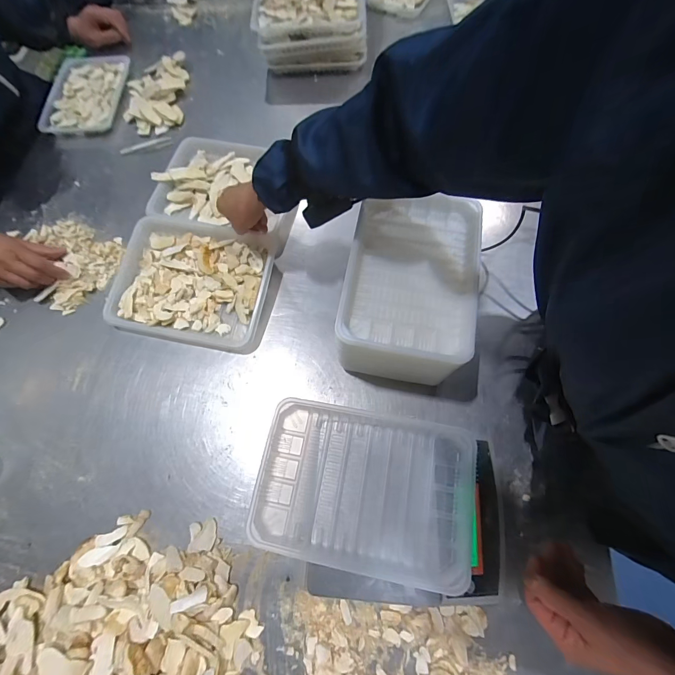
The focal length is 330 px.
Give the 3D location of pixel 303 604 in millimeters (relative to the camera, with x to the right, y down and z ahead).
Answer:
(-44, 338, 424)

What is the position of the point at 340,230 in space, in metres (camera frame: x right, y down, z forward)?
(0.006, -0.195, 0.608)

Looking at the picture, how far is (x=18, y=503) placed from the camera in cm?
47.3

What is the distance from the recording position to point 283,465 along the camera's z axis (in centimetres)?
39.9

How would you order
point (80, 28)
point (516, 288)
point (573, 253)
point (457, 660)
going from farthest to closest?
point (80, 28) → point (516, 288) → point (457, 660) → point (573, 253)

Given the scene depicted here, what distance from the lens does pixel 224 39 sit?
2.704ft

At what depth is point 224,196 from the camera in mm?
507

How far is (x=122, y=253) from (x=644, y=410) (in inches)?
29.00

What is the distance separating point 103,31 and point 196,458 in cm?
100.5

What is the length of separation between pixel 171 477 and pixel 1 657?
0.243 m

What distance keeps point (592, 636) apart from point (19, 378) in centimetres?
78.5

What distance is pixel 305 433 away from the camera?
412 mm

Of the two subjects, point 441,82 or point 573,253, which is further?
point 441,82

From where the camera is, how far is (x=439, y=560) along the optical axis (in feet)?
1.147

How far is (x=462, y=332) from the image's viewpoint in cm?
40.8

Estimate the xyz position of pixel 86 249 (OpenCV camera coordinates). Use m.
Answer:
(-0.462, -0.161, 0.616)

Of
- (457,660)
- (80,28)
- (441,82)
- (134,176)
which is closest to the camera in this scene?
(441,82)

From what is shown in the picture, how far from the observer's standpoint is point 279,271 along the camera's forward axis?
60.4cm

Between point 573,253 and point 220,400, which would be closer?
point 573,253

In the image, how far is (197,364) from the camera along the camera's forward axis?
0.547 m

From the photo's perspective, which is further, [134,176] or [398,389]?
[134,176]

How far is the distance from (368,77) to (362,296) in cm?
67.5

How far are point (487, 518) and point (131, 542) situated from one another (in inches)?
18.34
